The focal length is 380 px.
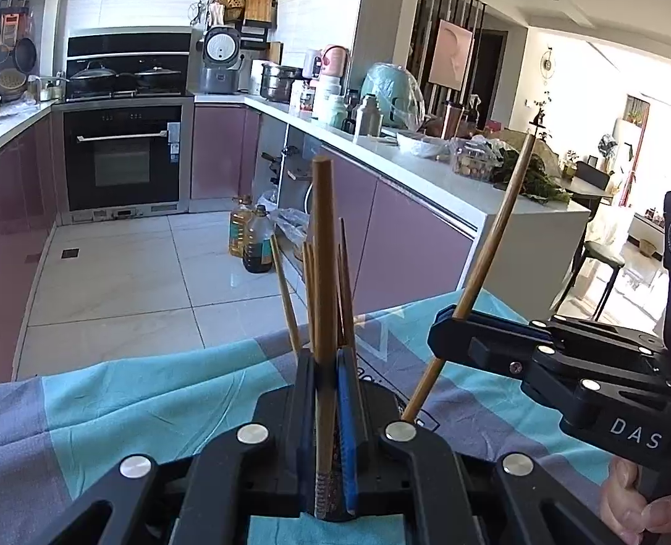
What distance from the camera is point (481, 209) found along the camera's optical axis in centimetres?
80.3

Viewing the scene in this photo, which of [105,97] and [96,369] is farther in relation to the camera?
[105,97]

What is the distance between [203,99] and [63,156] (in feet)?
3.086

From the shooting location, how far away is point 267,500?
0.065 meters

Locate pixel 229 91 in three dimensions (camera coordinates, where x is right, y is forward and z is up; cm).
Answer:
(-66.7, 217.0, 114.8)

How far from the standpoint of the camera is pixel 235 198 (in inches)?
98.76

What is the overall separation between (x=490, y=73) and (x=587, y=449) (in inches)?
186.07

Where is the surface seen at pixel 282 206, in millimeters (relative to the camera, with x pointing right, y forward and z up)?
(-274, 1934, 338)

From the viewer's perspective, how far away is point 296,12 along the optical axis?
2.022m

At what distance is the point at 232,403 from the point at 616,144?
16.706 ft

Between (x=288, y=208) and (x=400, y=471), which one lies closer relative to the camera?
(x=400, y=471)

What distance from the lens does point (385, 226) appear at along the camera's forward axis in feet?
3.826

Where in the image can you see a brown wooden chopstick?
(324,259)

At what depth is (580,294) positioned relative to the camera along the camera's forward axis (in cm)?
256.8

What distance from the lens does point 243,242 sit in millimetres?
1986

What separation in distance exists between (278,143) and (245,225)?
18.39 inches

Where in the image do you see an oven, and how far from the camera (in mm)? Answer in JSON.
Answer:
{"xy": [125, 160], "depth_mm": 2006}

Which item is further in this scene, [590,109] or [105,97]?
[590,109]

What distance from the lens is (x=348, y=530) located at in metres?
0.233
